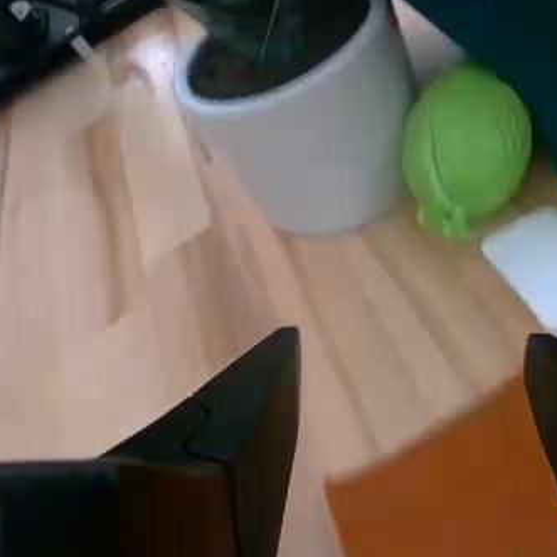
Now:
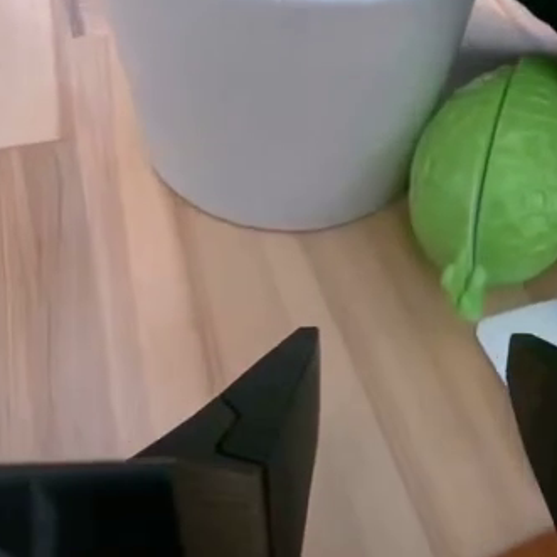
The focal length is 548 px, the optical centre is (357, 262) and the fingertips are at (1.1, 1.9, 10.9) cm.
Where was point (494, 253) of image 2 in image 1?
[462, 193]
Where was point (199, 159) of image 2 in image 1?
[281, 203]
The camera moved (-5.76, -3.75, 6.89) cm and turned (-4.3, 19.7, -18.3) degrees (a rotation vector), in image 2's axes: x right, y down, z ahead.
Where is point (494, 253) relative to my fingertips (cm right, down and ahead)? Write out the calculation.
Match in image 1: (462, 193)
Lens distortion: small
With the camera's turn undone = (462, 193) rotated by (4.3, -19.7, 18.3) degrees = (298, 159)
Disparity in x = 298 - 494 = -196 px
Pixels from centre = 298 - 357 = -59 px
Depth = (focal length × move right - pixels from centre × move ahead) / disparity = (548 × (-5.76) - (-59) × 6.89) / (-196) = (-3156.48 - (-406.51)) / (-196) = -2749.97 / (-196) = 14.0 cm
Right of the camera = (x - centre x) × depth / focal length = (494 - 357) × 14.0 / 548 = 3.5 cm
Down from the camera = (y - centre y) × depth / focal length = (253 - 262) × 14.0 / 548 = -0.2 cm
Offset = (right, down, depth) - fingertips = (3.5, -0.2, 14.0) - (1.1, 1.9, 10.9) = (2.4, -2.1, 3.1) cm
If I closed now, would that point be between the fingertips? no
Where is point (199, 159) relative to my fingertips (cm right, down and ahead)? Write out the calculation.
Match in image 1: (281, 203)
Lens distortion: small
With the camera's turn undone = (281, 203) rotated by (4.3, -19.7, 18.3) degrees = (105, 96)
Disparity in x = 105 - 199 = -94 px
Pixels from centre = 105 - 357 = -252 px
Depth = (focal length × move right - pixels from centre × move ahead) / disparity = (548 × (-5.76) - (-252) × 6.89) / (-94) = (-3156.48 - (-1736.28)) / (-94) = -1420.2 / (-94) = 15.1 cm
Right of the camera = (x - centre x) × depth / focal length = (199 - 357) × 15.1 / 548 = -4.4 cm
Down from the camera = (y - centre y) × depth / focal length = (159 - 262) × 15.1 / 548 = -2.8 cm
Offset = (right, down, depth) - fingertips = (-4.4, -2.8, 15.1) - (1.1, 1.9, 10.9) = (-5.5, -4.7, 4.2) cm
If I closed now, would that point be between the fingertips? no
